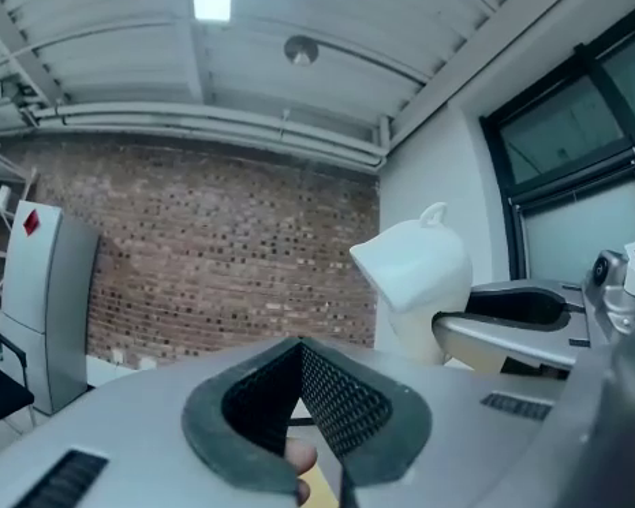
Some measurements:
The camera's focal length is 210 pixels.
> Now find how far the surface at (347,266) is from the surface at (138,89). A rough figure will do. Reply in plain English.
The vector from the surface at (138,89) to the surface at (347,266) has a length of 2.3 meters.
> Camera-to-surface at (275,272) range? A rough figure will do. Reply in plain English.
The range from the camera to the surface at (275,272) is 1.5 meters.
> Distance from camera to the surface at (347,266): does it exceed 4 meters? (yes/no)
no
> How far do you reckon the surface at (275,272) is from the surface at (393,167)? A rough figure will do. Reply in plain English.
The vector from the surface at (275,272) to the surface at (393,167) has a length of 1.3 meters.
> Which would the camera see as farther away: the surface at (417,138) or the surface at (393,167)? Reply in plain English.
Comparing the surface at (393,167) and the surface at (417,138), the more distant object is the surface at (393,167).
